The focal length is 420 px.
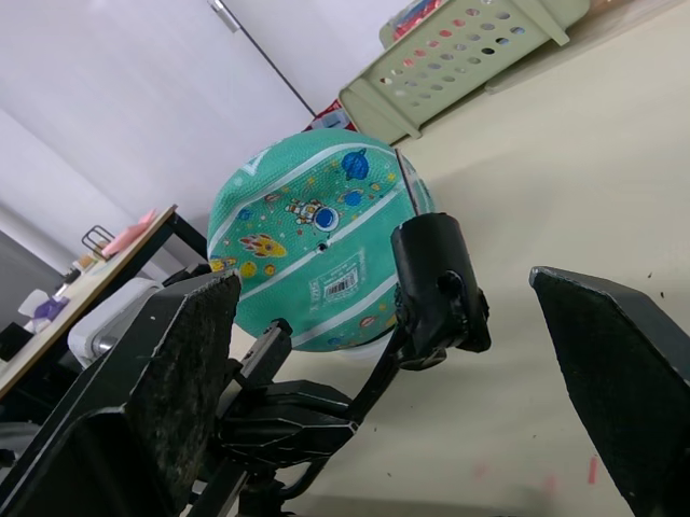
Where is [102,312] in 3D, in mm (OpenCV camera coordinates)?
(-115, 27, 197)

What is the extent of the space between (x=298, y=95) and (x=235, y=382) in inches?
38.08

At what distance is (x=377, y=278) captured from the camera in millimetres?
268

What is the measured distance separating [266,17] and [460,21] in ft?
2.093

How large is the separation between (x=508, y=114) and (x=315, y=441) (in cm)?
38.4

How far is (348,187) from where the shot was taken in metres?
0.273

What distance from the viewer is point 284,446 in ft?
0.604

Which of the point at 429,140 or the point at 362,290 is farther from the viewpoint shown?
the point at 429,140

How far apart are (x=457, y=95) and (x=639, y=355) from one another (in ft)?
1.654

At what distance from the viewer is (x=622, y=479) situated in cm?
7.1

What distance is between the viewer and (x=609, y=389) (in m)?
0.074

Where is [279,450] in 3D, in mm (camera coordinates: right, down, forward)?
(-30, 87, 186)

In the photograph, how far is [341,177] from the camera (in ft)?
0.884

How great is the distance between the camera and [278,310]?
0.309 meters

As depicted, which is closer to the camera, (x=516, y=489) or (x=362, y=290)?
(x=516, y=489)

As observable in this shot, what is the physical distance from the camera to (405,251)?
0.111 meters

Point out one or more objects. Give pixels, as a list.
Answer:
- needle (405, 177)
